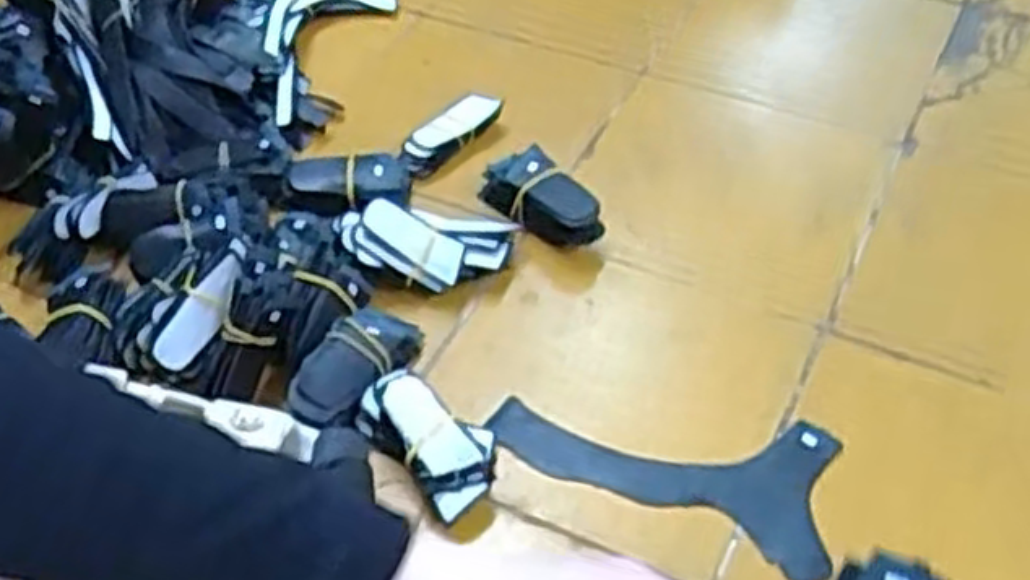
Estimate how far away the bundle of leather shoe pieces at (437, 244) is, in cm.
73.8
